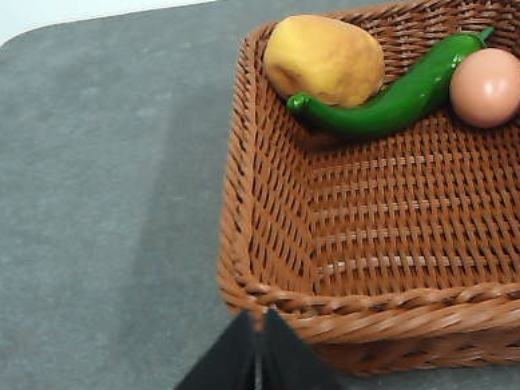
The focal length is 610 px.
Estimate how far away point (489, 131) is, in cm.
37.2
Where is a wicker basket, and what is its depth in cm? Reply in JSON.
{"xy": [443, 242], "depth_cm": 29.9}
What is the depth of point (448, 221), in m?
0.312
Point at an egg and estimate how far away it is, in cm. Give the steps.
Location: (487, 84)
Opposite edges: (475, 126), (500, 50)
Apparent span = sqrt((500 - 475)**2 + (126 - 50)**2) = 80 px
Physical span ~ 4.9 cm
Distance from the camera = focal length * physical span / apparent span = 610 * 4.9 / 80 = 37.4 cm
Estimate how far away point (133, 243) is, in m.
0.349
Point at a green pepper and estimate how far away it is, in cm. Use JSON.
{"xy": [419, 91], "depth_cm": 38.2}
